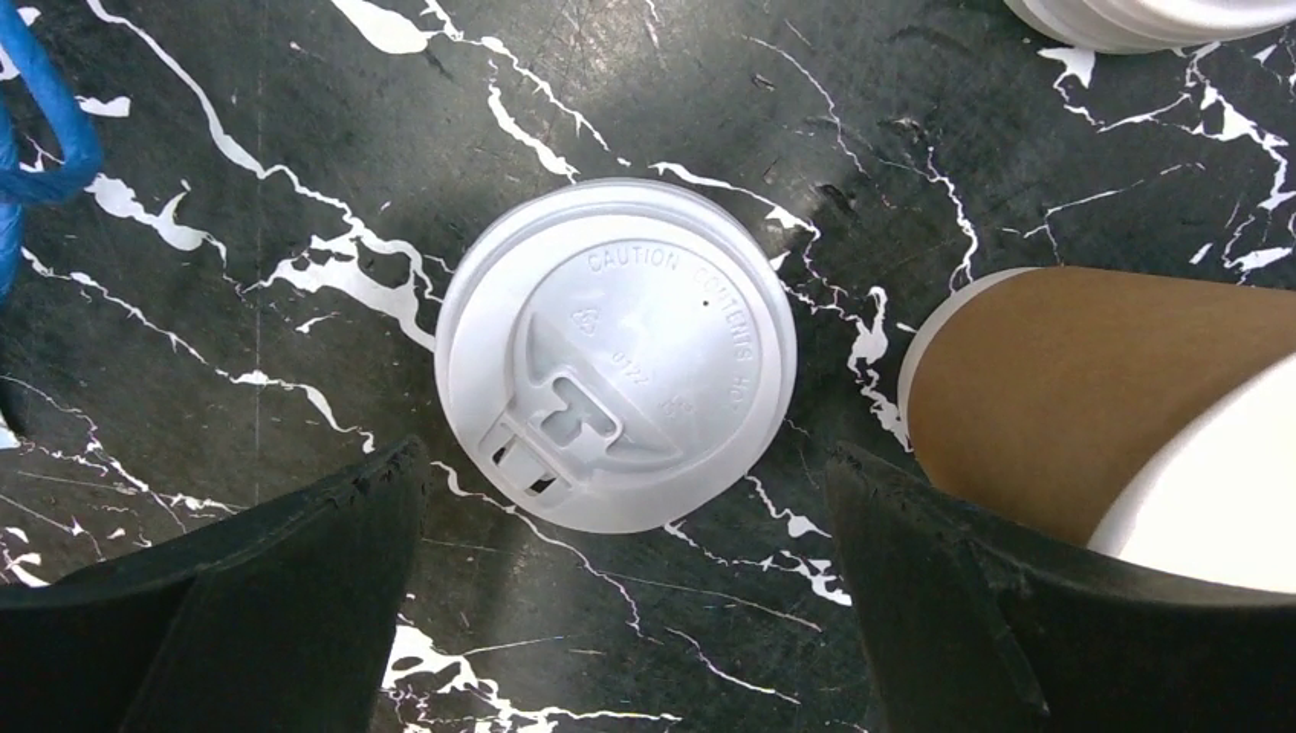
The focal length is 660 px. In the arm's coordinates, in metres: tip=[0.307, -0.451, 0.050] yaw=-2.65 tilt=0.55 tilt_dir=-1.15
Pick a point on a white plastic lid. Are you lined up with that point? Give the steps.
White plastic lid: pixel (618, 336)
Going straight down, the gripper lands at: (624, 429)
Error right in the image ≈ -0.001 m
Error up in the image ≈ 0.023 m
Image right, in the arm's axes = (cos(yaw), sin(yaw)) = (cos(-2.65), sin(-2.65)) = (-0.882, -0.472)
Image up, in the arm's axes = (-sin(yaw), cos(yaw)) = (0.472, -0.882)
Move = error right · image right + error up · image up = -0.001 · (-0.882, -0.472) + 0.023 · (0.472, -0.882) = (0.012, -0.020) m
New position = tip + move = (0.307, -0.451) + (0.012, -0.020) = (0.319, -0.471) m
Distance to move = √(0.012² + (-0.020)²) = 0.023 m
Lined up (within 0.02 m)? 0.023 ≥ 0.02, so no
